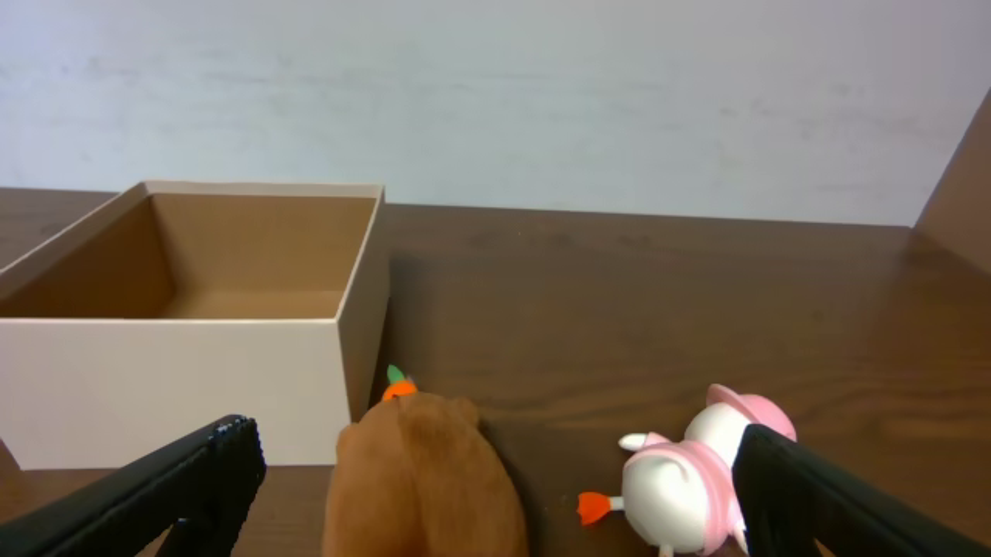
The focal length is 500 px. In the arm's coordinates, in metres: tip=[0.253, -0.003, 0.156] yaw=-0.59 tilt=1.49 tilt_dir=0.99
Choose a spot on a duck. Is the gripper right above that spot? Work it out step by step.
Duck: pixel (691, 474)
Going straight down, the gripper lands: below the image
Error right in the image ≈ 0.095 m
Error up in the image ≈ 0.097 m
Image right, in the arm's axes = (cos(yaw), sin(yaw)) = (cos(-0.59), sin(-0.59)) = (0.831, -0.556)
Image up, in the arm's axes = (-sin(yaw), cos(yaw)) = (0.556, 0.831)
Move = error right * image right + error up * image up = 0.095 * (0.831, -0.556) + 0.097 * (0.556, 0.831) = (0.133, 0.028) m
Target = tip + move = (0.253, -0.003) + (0.133, 0.028) = (0.386, 0.025) m
Distance to move = sqrt(0.133^2 + 0.028^2) = 0.136 m
Lined up (within 0.02 m)? 0.136 >= 0.02, so no
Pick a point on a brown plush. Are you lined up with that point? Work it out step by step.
Brown plush: pixel (426, 480)
Going straight down, the gripper lands: below the image
Error right in the image ≈ -0.025 m
Error up in the image ≈ 0.065 m
Image right, in the arm's axes = (cos(yaw), sin(yaw)) = (cos(-0.59), sin(-0.59)) = (0.831, -0.556)
Image up, in the arm's axes = (-sin(yaw), cos(yaw)) = (0.556, 0.831)
Move = error right * image right + error up * image up = -0.025 * (0.831, -0.556) + 0.065 * (0.556, 0.831) = (0.015, 0.068) m
Target = tip + move = (0.253, -0.003) + (0.015, 0.068) = (0.268, 0.065) m
Distance to move = sqrt(0.015^2 + 0.068^2) = 0.070 m
Lined up (within 0.02 m)? 0.070 >= 0.02, so no
